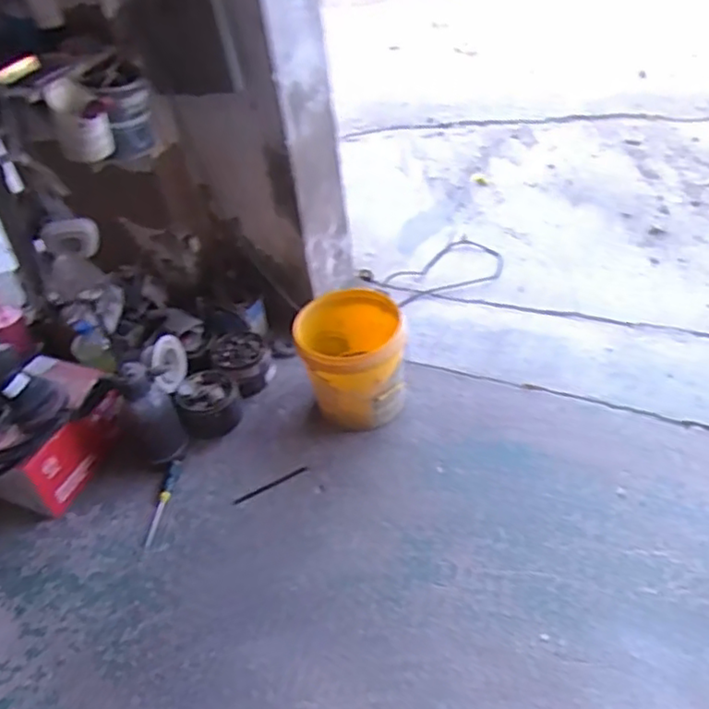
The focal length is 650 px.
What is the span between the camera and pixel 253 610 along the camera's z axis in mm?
1287

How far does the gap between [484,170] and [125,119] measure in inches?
72.17

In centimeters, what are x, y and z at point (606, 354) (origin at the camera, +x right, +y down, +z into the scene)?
(67.6, 0.1, 174.6)

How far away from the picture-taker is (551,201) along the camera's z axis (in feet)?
8.289

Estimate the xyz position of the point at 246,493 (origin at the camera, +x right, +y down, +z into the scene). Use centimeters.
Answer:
(-25.0, 32.0, 150.5)

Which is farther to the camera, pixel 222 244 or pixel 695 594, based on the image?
pixel 222 244

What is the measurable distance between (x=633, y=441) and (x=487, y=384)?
372 mm

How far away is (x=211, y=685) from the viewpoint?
1.180m

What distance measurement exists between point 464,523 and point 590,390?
1.661 ft

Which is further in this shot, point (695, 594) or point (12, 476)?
point (12, 476)

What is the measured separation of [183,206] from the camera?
5.705 feet

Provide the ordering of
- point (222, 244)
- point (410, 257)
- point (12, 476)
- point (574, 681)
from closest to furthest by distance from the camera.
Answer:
1. point (574, 681)
2. point (12, 476)
3. point (222, 244)
4. point (410, 257)

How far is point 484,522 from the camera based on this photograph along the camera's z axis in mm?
1392

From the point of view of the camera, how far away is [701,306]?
74.24 inches

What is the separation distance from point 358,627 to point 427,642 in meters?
0.134

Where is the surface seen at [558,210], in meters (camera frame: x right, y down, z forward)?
(0.770, -0.543, 2.470)

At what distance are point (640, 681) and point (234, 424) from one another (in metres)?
1.049

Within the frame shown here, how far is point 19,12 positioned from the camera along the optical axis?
141.0 centimetres

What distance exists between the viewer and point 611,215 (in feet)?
7.869

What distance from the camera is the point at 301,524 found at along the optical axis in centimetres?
142.8

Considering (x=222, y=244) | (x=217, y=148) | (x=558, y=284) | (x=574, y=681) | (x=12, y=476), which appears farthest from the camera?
(x=558, y=284)

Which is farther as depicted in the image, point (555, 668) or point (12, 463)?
point (12, 463)

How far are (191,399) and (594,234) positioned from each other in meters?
1.513
